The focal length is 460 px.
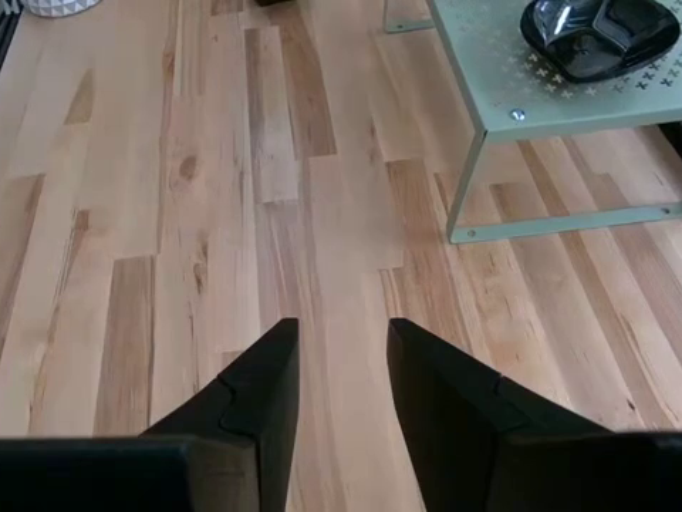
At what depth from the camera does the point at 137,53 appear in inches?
21.73

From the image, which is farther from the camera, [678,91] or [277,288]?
[277,288]

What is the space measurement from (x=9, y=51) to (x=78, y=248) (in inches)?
13.83

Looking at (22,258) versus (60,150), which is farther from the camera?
(60,150)

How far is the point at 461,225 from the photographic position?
418mm

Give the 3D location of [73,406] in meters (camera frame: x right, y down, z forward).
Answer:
(-0.206, 0.115, 0.338)

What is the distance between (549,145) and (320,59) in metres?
0.268

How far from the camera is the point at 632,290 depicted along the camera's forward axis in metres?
0.386

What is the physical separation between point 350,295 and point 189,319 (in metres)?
0.135

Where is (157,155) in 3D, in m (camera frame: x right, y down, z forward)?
(-0.191, -0.104, 0.466)

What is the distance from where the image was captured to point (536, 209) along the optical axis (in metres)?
0.427

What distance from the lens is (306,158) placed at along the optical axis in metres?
0.461

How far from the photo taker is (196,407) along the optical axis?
0.063m

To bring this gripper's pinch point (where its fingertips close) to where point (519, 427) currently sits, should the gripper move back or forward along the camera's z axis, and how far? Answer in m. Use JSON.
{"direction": "back", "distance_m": 0.049}

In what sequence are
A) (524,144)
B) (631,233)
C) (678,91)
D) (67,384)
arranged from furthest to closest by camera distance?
(524,144) → (631,233) → (67,384) → (678,91)

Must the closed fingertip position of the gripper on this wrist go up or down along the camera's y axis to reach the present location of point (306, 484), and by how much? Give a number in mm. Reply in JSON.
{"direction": "down", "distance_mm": 138}

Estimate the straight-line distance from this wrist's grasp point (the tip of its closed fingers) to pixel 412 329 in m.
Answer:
0.017

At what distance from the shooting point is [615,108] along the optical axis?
0.986 feet

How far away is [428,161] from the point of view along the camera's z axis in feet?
1.500

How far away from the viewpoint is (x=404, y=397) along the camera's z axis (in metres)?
0.093

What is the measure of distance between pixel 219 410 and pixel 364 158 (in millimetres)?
417

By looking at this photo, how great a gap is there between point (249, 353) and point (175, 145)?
440 millimetres

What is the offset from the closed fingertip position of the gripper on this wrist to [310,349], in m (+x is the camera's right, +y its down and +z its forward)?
(-0.027, 0.054, 0.252)

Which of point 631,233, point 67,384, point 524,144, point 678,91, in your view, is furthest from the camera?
point 524,144

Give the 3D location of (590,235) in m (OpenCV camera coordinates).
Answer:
(0.214, -0.018, 0.413)

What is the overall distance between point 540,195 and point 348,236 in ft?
0.592

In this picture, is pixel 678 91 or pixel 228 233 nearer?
pixel 678 91
